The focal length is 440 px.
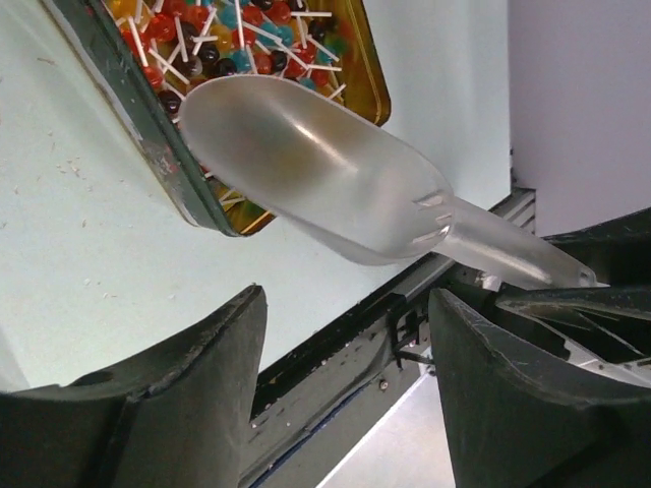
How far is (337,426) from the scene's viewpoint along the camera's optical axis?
431 millimetres

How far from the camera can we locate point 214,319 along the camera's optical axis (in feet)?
0.371

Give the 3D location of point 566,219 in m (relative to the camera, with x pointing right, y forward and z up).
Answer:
(0.400, 0.701, 0.041)

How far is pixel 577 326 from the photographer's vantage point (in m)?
0.231

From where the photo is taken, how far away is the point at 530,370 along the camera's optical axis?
0.076 m

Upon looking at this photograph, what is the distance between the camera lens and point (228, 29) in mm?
279

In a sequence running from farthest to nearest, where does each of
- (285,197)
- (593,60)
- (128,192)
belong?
(593,60) > (128,192) > (285,197)

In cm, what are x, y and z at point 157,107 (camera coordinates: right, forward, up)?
(-8.2, 21.8, 6.7)

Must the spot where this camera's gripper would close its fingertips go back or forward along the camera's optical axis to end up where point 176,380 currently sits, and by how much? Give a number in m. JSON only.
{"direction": "back", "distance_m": 0.073}

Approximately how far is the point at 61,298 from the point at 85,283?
1.4cm

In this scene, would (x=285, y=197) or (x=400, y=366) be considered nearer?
(x=285, y=197)

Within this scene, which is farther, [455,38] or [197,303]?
[455,38]

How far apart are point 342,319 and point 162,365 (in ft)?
1.196

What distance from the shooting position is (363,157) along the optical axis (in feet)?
0.581

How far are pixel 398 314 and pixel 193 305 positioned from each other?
0.795ft

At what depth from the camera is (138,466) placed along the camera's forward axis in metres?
0.063

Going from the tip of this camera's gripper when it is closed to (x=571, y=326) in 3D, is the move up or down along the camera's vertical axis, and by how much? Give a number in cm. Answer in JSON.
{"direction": "down", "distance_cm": 2.8}

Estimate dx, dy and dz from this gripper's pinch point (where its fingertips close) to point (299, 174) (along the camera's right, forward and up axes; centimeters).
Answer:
(-1.7, 2.1, 4.5)

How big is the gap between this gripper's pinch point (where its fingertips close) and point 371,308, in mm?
333

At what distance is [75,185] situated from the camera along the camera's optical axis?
9.67 inches

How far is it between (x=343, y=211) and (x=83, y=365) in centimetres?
19.1

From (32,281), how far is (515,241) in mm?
249

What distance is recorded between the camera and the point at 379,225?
0.180 meters

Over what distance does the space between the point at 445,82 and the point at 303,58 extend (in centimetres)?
22.4

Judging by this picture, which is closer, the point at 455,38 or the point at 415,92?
the point at 415,92

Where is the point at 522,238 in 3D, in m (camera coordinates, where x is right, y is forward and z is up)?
(0.096, 0.208, 0.003)

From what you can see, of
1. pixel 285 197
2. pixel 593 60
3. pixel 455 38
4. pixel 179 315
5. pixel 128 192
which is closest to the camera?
pixel 285 197
